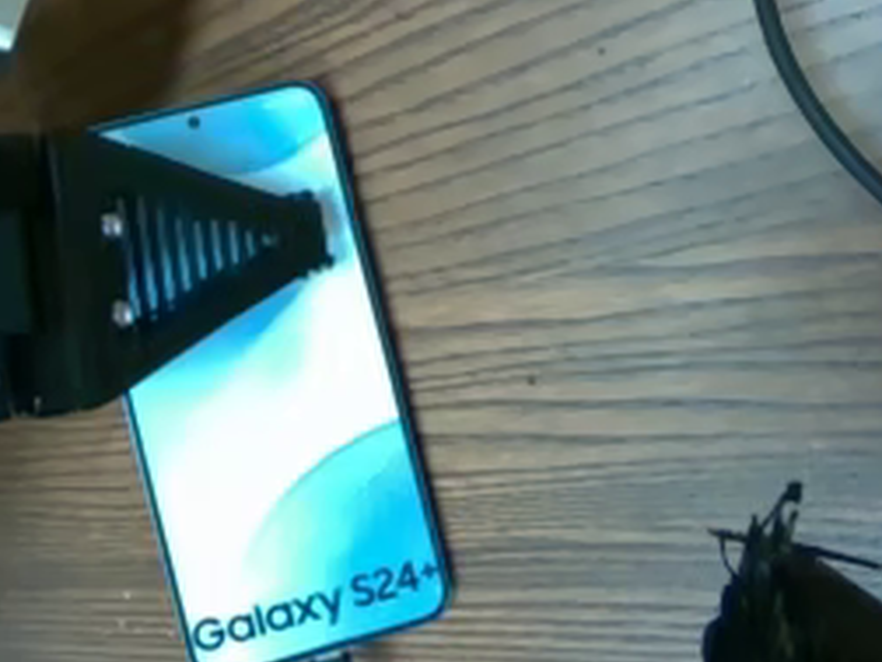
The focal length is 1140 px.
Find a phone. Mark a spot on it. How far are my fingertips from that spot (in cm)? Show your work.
Where the fingertips would meet: pixel (341, 591), depth ≈ 9.5 cm
Phone: pixel (278, 460), depth ≈ 32.7 cm
Forward = object depth - fingertip depth = 32.7 - 9.5 = 23.2 cm
Right of the fingertips ≈ -1.8 cm
Down from the fingertips ≈ 4.8 cm
Distance = √(forward² + right² + down²) = √(23.2² + (-1.8)² + 4.8²) = 23.8 cm
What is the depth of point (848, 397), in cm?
27.5
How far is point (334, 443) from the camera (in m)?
0.325
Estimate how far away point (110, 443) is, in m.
0.384
